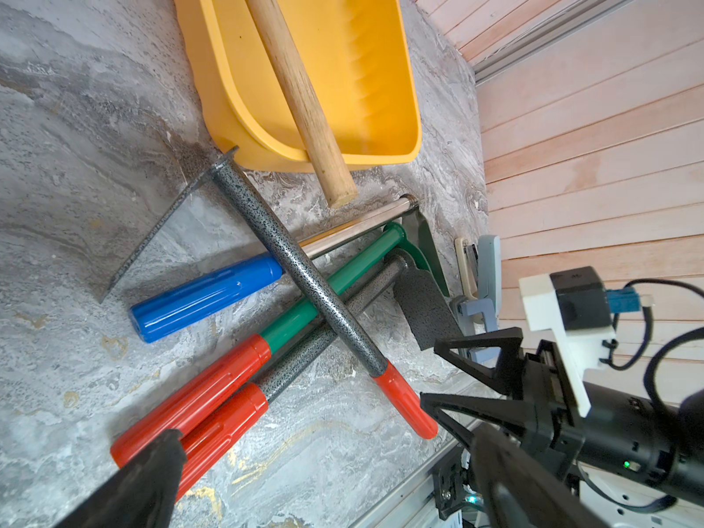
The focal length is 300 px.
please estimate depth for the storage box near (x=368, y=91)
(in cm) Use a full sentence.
The camera sees the storage box near (x=368, y=91) at a depth of 37.3 cm.

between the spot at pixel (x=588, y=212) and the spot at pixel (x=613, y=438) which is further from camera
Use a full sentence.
Of the spot at pixel (x=588, y=212) and the spot at pixel (x=613, y=438), the one with the larger depth is the spot at pixel (x=588, y=212).

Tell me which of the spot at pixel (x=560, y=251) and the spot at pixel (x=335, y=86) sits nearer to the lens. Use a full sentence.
In the comparison between the spot at pixel (x=560, y=251) and the spot at pixel (x=335, y=86), the closer to the camera is the spot at pixel (x=335, y=86).

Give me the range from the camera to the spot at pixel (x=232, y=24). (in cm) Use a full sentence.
The range from the camera to the spot at pixel (x=232, y=24) is 25.4 cm.

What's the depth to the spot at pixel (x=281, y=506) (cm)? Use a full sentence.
From where the picture was taken, the spot at pixel (x=281, y=506) is about 25.0 cm away.

